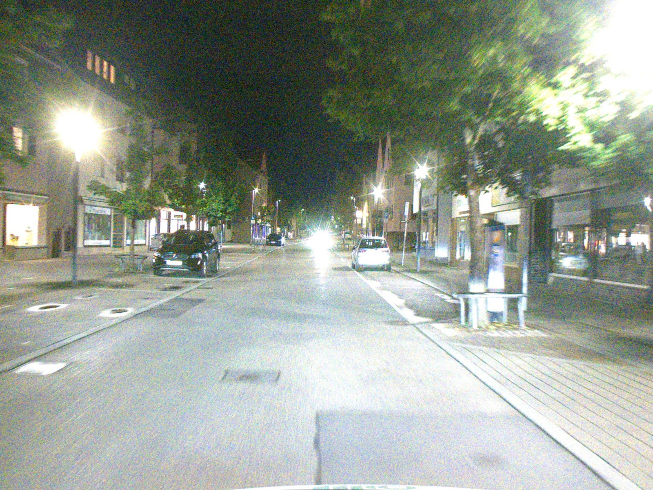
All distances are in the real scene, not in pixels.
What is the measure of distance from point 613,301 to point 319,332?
8.42 metres

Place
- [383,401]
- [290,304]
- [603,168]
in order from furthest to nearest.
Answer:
[290,304], [603,168], [383,401]

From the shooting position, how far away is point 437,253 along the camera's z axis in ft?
128

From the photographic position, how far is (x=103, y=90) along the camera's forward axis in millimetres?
37609

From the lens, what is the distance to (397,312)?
1451cm

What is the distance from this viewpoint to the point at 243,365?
8164mm

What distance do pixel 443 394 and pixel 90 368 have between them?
13.4 feet

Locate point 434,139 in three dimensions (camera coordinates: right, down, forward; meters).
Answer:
(2.38, -2.23, 14.57)

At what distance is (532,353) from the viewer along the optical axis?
29.1 feet

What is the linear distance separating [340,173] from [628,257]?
47.5m

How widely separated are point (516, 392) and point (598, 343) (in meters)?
3.52

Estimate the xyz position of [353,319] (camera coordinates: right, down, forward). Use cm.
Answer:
(53, 141, 1318)

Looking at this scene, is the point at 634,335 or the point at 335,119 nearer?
the point at 634,335

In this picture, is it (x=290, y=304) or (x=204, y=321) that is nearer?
(x=204, y=321)

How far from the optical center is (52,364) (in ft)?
26.9

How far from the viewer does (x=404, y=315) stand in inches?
551

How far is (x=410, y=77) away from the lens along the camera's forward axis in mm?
9650

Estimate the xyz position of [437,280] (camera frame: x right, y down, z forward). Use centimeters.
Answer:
(399, 121, 2363)

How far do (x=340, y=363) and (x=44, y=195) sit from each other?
27778mm

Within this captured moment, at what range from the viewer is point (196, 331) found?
11.1 metres

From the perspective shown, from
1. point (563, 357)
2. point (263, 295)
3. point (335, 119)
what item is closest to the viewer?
point (563, 357)

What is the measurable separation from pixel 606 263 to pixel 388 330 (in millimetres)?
9947

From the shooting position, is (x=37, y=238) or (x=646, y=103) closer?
(x=646, y=103)
